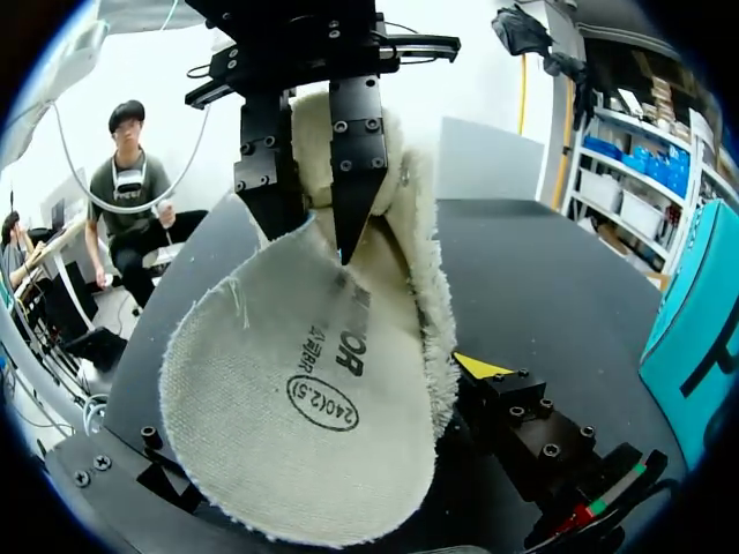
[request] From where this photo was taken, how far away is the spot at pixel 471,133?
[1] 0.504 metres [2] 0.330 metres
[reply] 2
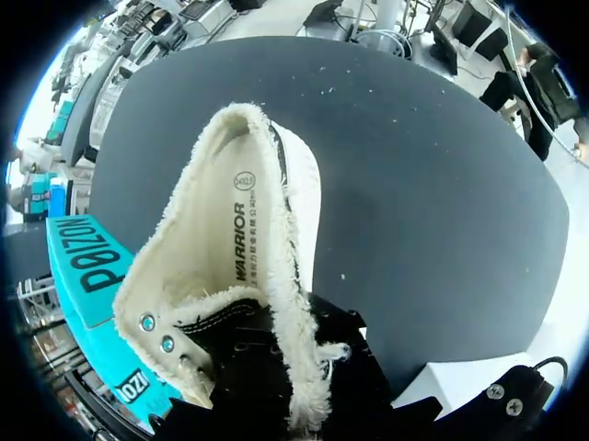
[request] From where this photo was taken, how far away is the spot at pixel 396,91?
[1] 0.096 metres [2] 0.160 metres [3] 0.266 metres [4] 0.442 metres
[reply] 2
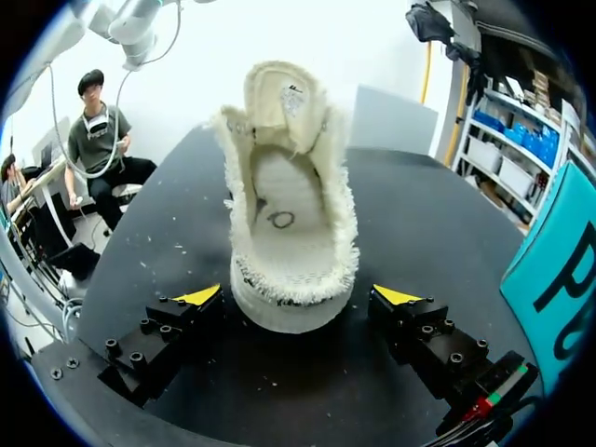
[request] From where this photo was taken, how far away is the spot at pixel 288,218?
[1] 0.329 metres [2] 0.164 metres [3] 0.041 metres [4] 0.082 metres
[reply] 2
